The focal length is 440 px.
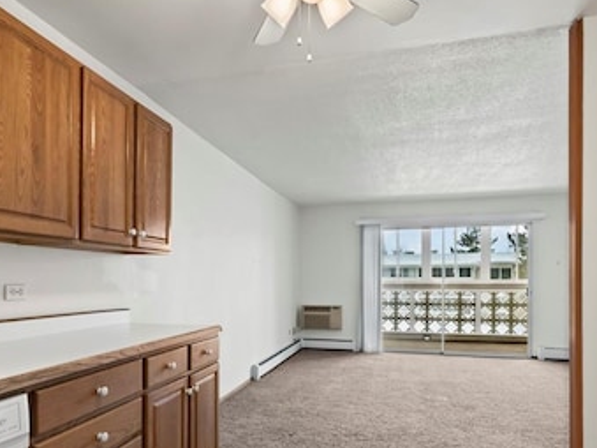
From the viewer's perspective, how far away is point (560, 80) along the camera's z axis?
9.80 feet

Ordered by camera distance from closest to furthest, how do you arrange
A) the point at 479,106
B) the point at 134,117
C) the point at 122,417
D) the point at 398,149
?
the point at 122,417
the point at 134,117
the point at 479,106
the point at 398,149

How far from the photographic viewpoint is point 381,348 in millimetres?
6711

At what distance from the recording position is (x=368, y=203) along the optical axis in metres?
7.02

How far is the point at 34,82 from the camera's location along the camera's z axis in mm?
1650

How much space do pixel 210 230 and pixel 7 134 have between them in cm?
250

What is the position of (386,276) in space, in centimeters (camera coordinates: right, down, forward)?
(141, 91, 741)

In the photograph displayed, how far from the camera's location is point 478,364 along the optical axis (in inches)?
231

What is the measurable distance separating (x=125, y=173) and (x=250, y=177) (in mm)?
2977

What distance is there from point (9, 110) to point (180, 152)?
193 cm

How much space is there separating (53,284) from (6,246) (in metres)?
0.33

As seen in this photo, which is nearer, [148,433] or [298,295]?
[148,433]

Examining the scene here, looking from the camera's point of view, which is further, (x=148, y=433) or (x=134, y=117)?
(x=134, y=117)

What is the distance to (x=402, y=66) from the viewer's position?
8.90 ft

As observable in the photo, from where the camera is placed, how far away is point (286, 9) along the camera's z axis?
170 cm

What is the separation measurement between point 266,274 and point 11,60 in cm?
427

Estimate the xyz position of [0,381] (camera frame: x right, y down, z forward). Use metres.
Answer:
(-0.77, 0.41, 1.03)

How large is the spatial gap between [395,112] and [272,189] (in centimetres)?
278

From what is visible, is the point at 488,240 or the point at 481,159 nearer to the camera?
the point at 481,159

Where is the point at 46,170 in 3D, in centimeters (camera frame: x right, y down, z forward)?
(-99, -20, 167)

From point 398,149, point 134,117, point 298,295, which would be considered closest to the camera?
point 134,117

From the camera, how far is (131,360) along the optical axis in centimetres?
161

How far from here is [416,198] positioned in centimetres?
670
